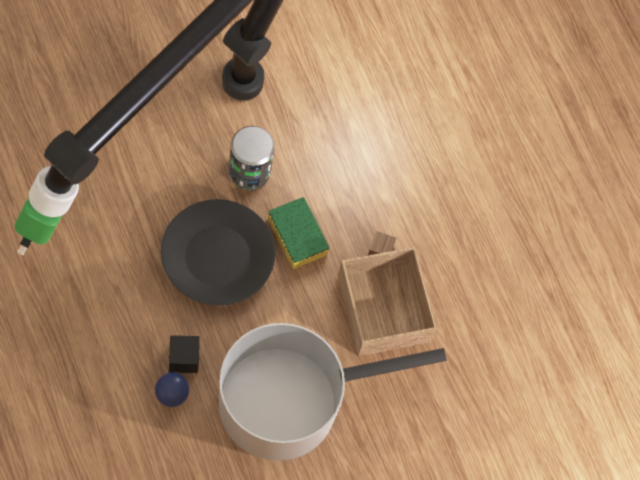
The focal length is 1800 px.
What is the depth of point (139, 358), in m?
2.98
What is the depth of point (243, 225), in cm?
307.9
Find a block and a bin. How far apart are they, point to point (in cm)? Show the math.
Block: at (184, 354), depth ≈ 294.1 cm
Bin: at (386, 301), depth ≈ 305.7 cm
Difference in the image plane ≈ 34.4 cm
Depth difference = 305.7 - 294.1 = 11.6 cm
Straight-line distance = √(difference in the image plane² + depth difference²) = √(34.4² + 11.6²) = 36.3 cm
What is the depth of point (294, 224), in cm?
306.2
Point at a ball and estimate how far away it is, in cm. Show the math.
Position in the image: (172, 389)
Opposite edges: (172, 372), (172, 406)
Span in the image = 406 - 372 = 34 px
Actual span ≈ 5.5 cm
Distance = focal length × actual span / span in the image = 1800 × 5.5 / 34 = 291.2 cm
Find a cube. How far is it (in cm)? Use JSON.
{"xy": [381, 243], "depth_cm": 305.9}
